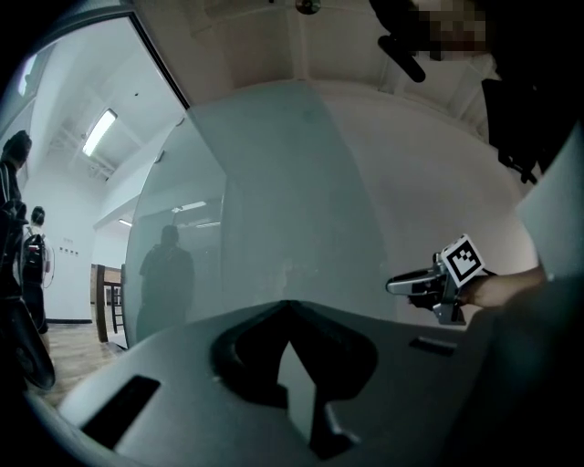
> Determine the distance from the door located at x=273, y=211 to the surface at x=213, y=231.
187 millimeters
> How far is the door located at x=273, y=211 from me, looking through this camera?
384 millimeters
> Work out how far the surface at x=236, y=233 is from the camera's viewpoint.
369 millimeters
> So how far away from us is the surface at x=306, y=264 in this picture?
353 millimeters
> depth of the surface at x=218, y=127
486 millimeters
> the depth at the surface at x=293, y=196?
398 millimeters
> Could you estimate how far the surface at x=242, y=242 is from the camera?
362 millimeters
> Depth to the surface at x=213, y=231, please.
371 millimeters
